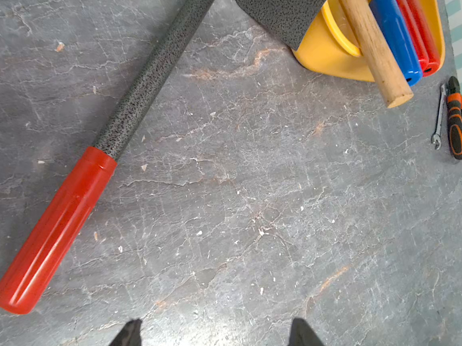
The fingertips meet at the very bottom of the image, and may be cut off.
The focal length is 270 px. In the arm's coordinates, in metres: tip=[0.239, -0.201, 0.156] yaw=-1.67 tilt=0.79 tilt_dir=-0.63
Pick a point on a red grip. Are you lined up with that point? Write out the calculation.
Red grip: pixel (32, 269)
Spot straight below the gripper: (133, 285)
Gap right in the picture ≈ -0.070 m
Gap up in the picture ≈ 0.017 m
Picture right, in the arm's axes = (cos(yaw), sin(yaw)) = (cos(-1.67), sin(-1.67)) = (-0.099, -0.995)
Picture up, in the arm's axes = (-sin(yaw), cos(yaw)) = (0.995, -0.099)
Move = gap right · picture right + gap up · picture up = -0.070 · (-0.099, -0.995) + 0.017 · (0.995, -0.099) = (0.024, 0.068) m
Target = tip + move = (0.239, -0.201) + (0.024, 0.068) = (0.263, -0.133) m
Distance to move = √(0.024² + 0.068²) = 0.072 m
Lined up (within 0.02 m)? 0.072 ≥ 0.02, so no
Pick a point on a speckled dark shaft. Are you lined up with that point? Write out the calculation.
Speckled dark shaft: pixel (134, 105)
Spot straight below the gripper: (133, 285)
Gap right in the picture ≈ -0.012 m
Gap up in the picture ≈ 0.133 m
Picture right, in the arm's axes = (cos(yaw), sin(yaw)) = (cos(-1.67), sin(-1.67)) = (-0.099, -0.995)
Picture up, in the arm's axes = (-sin(yaw), cos(yaw)) = (0.995, -0.099)
Move = gap right · picture right + gap up · picture up = -0.012 · (-0.099, -0.995) + 0.133 · (0.995, -0.099) = (0.134, -0.001) m
Target = tip + move = (0.239, -0.201) + (0.134, -0.001) = (0.373, -0.202) m
Distance to move = √(0.134² + (-0.001)²) = 0.134 m
Lined up (within 0.02 m)? 0.134 ≥ 0.02, so no
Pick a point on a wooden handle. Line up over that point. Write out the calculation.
Wooden handle: pixel (388, 77)
Spot straight below the gripper: (133, 285)
Gap right in the picture ≈ 0.211 m
Gap up in the picture ≈ 0.179 m
Picture right, in the arm's axes = (cos(yaw), sin(yaw)) = (cos(-1.67), sin(-1.67)) = (-0.099, -0.995)
Picture up, in the arm's axes = (-sin(yaw), cos(yaw)) = (0.995, -0.099)
Move = gap right · picture right + gap up · picture up = 0.211 · (-0.099, -0.995) + 0.179 · (0.995, -0.099) = (0.157, -0.228) m
Target = tip + move = (0.239, -0.201) + (0.157, -0.228) = (0.396, -0.429) m
Distance to move = √(0.157² + (-0.228)²) = 0.277 m
Lined up before moving (within 0.02 m)? 0.277 ≥ 0.02, so no
